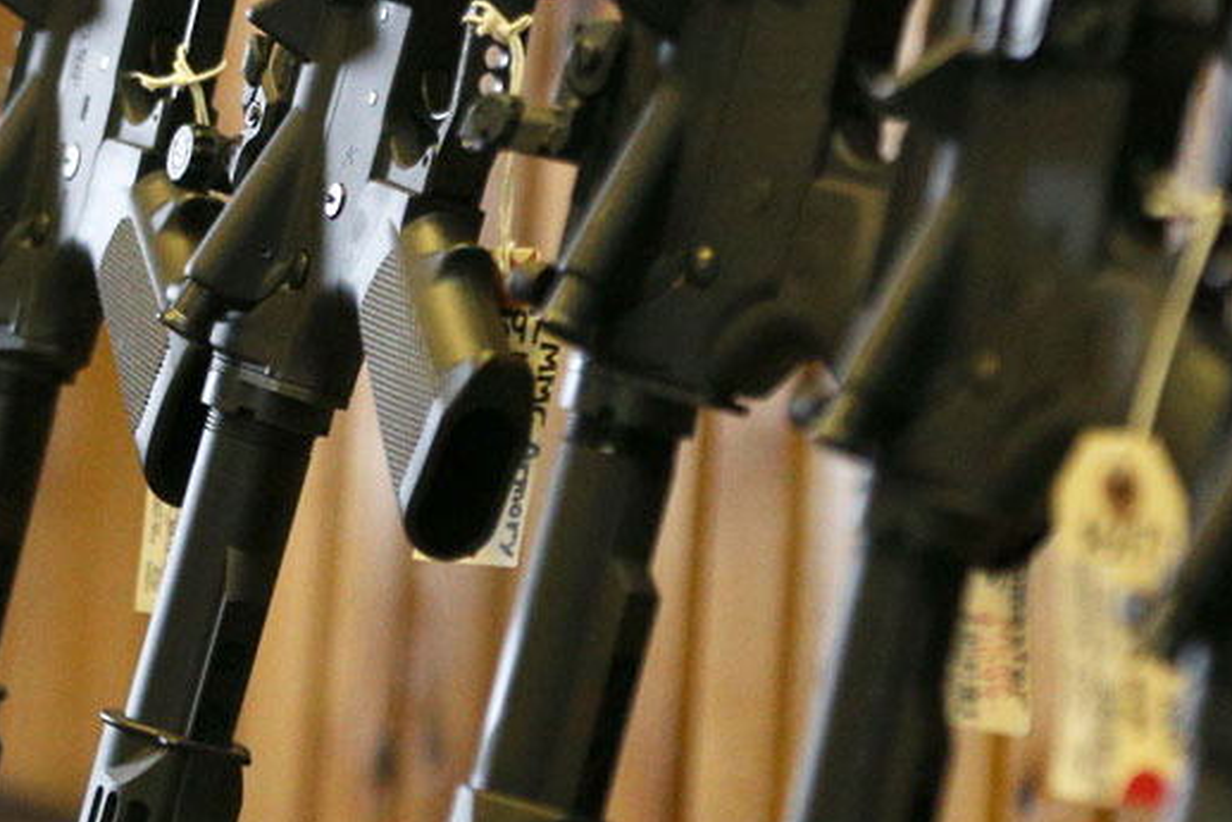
Estimate depth: the hanging tag near (1104, 620).
about 1.15 meters
Taking depth into account, what's the distance between pixel (801, 179) and the pistol grip near (444, 387)?
about 0.11 meters
How far is pixel (952, 549) away from the hanging tag near (1104, 620)?
about 0.05 meters
What is the Euclidean distance between pixel (1061, 258) and pixel (623, 144)?
about 0.13 meters
Along the viewing direction, how far away is the pistol grip near (444, 387)?
about 1.29 meters
Please verify whether the lens is less than 2 meters from pixel (1061, 258). (Y/N)
Y
If I'm looking through this camera, how far away is pixel (801, 179)?
about 1.25 meters
Work out how far pixel (623, 144) is from the camera's viewpoint.
about 1.27 meters
